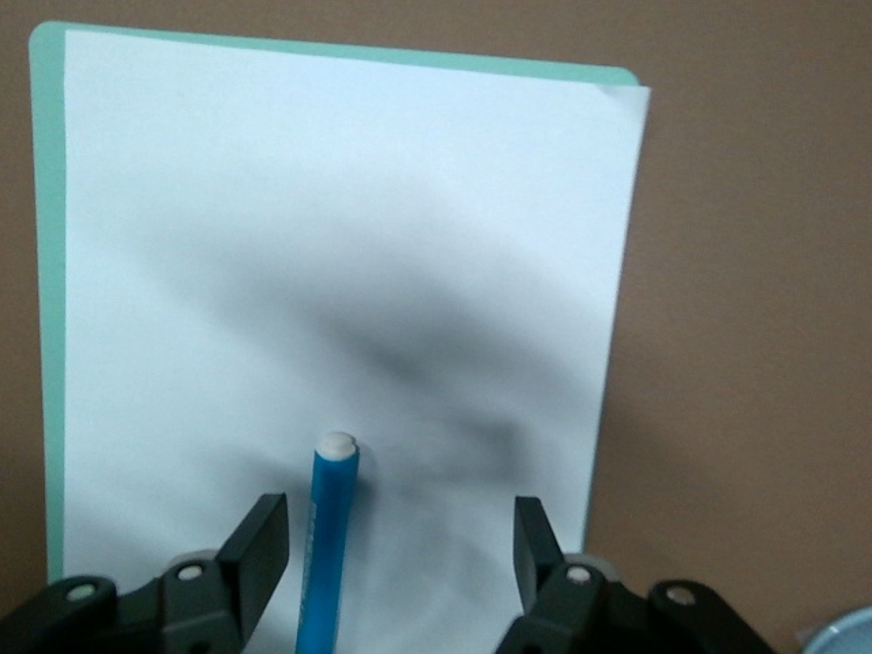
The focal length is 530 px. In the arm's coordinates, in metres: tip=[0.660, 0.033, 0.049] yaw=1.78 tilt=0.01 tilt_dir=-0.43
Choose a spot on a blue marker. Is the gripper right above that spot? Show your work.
Blue marker: pixel (324, 544)
Going straight down, the gripper lands at: (411, 464)
Gap right in the picture ≈ -0.034 m
Gap up in the picture ≈ -0.029 m
Picture right, in the arm's axes = (cos(yaw), sin(yaw)) = (cos(1.78), sin(1.78)) = (-0.208, 0.978)
Picture up, in the arm's axes = (-sin(yaw), cos(yaw)) = (-0.978, -0.208)
Move = gap right × picture right + gap up × picture up = -0.034 × (-0.208, 0.978) + (-0.029) × (-0.978, -0.208) = (0.035, -0.027) m
Target = tip + move = (0.660, 0.033) + (0.035, -0.027) = (0.695, 0.006) m
Distance to move = √(0.035² + (-0.027)²) = 0.044 m
Lined up (within 0.02 m)? 0.044 ≥ 0.02, so no
